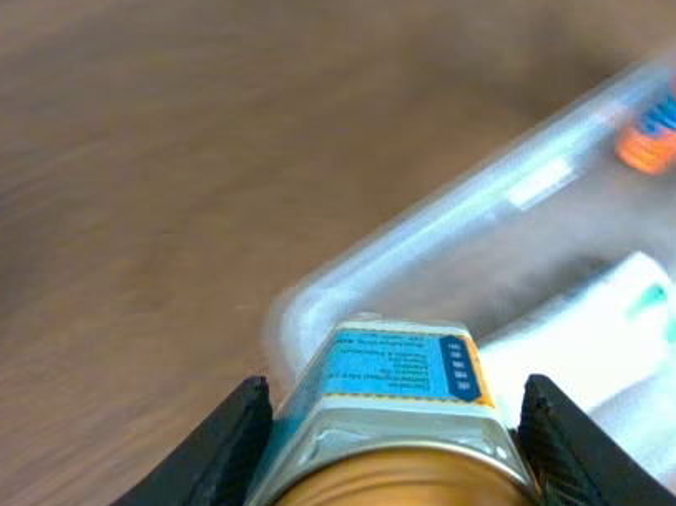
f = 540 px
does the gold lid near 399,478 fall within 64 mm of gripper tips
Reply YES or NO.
YES
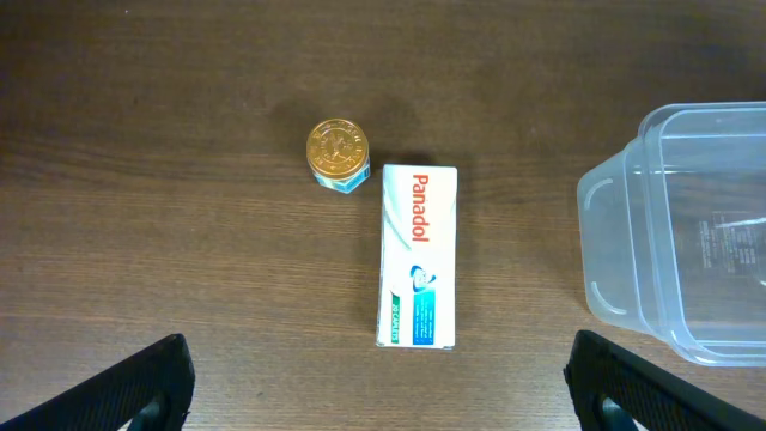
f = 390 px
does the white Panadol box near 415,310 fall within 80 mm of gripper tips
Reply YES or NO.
NO
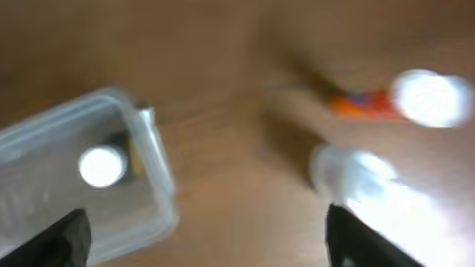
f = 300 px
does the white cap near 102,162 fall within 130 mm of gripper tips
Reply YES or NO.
NO
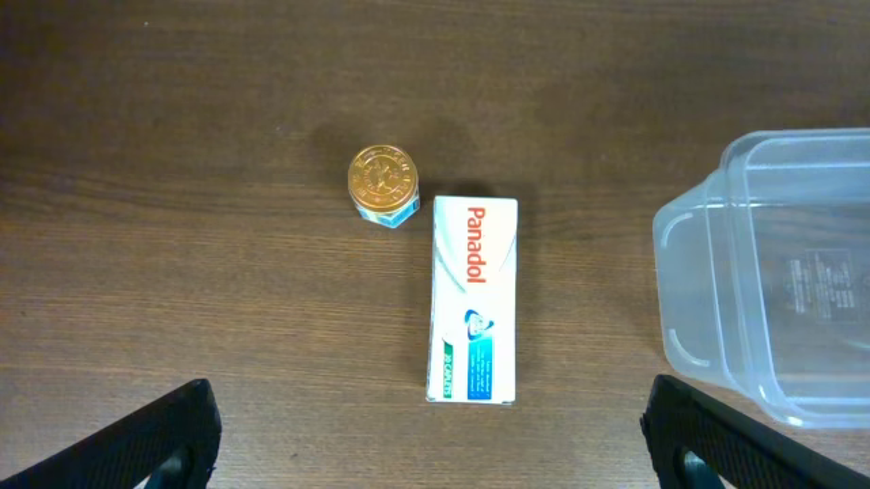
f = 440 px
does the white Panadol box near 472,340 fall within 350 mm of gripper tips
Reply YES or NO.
YES
